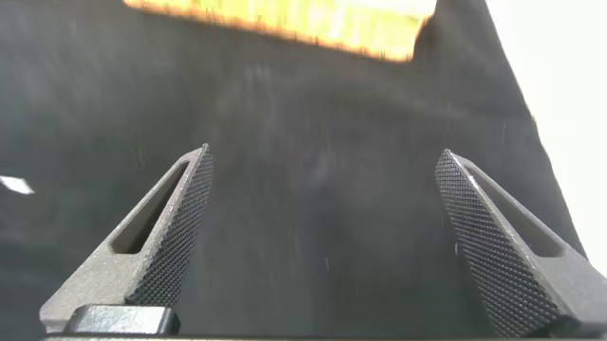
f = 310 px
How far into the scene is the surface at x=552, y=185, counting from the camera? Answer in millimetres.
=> 310 mm
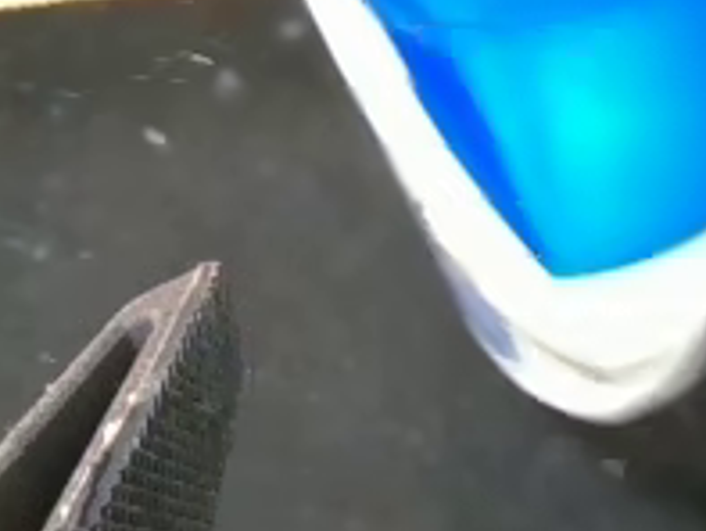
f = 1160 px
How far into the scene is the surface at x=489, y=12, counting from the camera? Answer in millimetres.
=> 64 mm
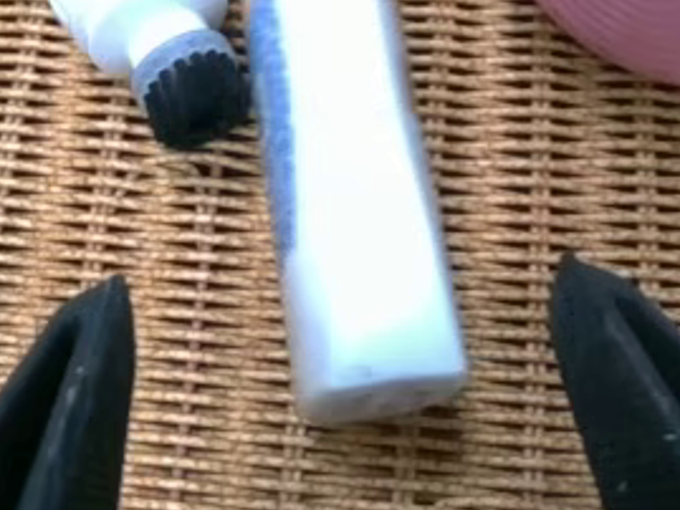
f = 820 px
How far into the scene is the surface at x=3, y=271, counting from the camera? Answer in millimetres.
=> 201 mm
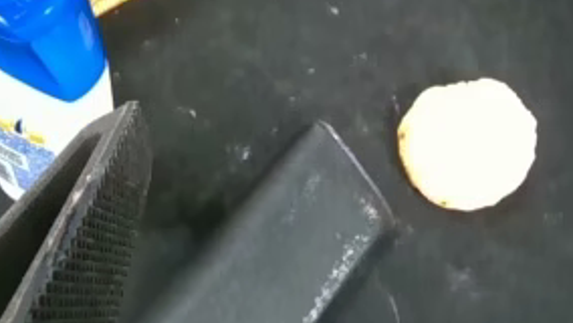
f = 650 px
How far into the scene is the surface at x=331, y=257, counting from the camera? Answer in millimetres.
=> 317 mm
